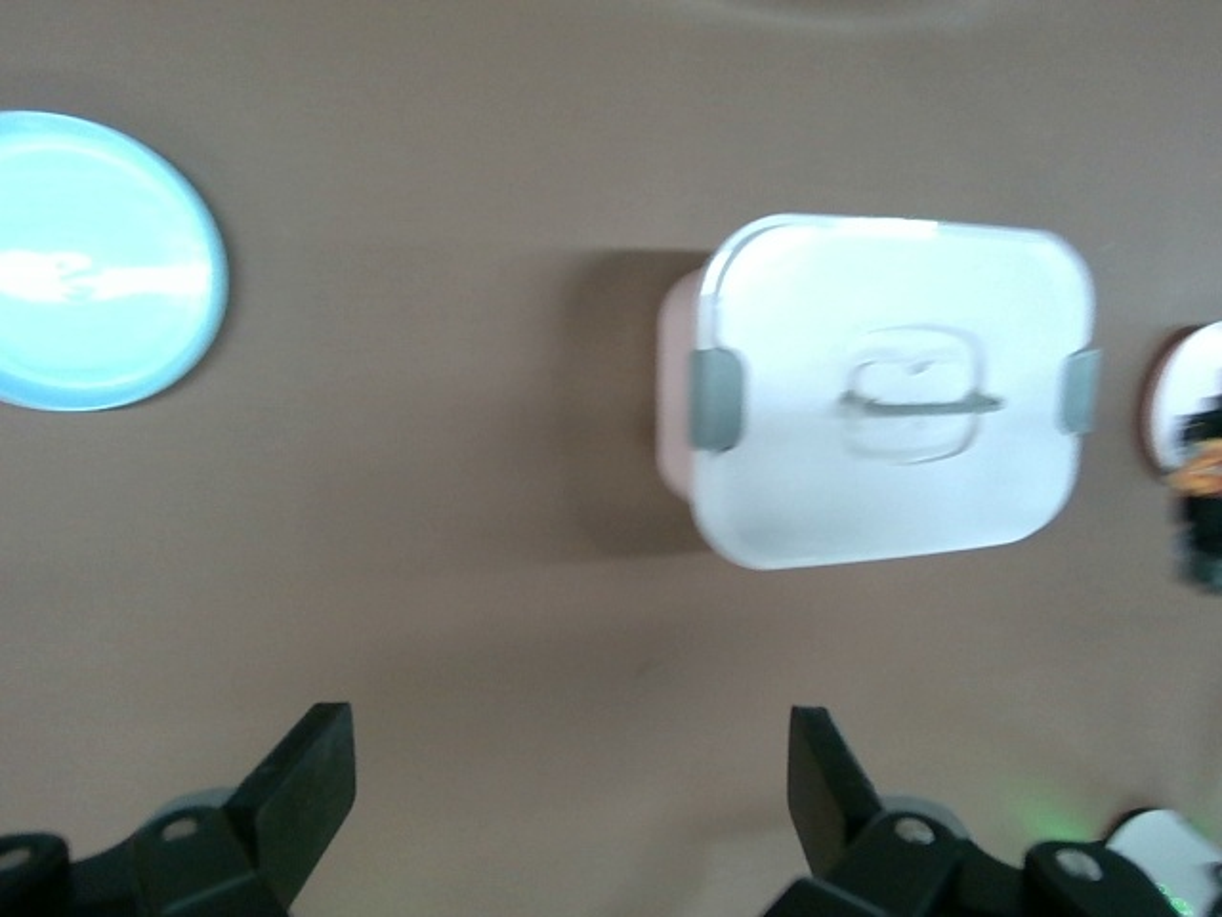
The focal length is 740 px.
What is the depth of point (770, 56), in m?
0.613
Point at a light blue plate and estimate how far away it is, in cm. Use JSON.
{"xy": [111, 253], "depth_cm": 48.7}
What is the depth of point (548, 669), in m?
0.642
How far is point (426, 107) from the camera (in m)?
0.538
